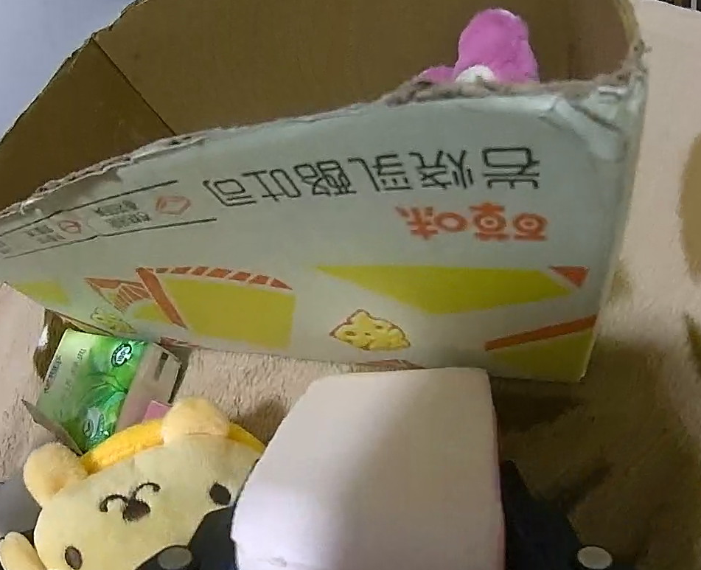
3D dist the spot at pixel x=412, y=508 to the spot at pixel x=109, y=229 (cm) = 9.3
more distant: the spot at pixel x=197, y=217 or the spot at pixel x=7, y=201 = spot at pixel x=7, y=201
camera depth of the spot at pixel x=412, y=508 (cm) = 7.0
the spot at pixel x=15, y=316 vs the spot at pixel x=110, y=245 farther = spot at pixel x=15, y=316
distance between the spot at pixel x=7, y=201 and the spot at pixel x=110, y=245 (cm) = 12.6
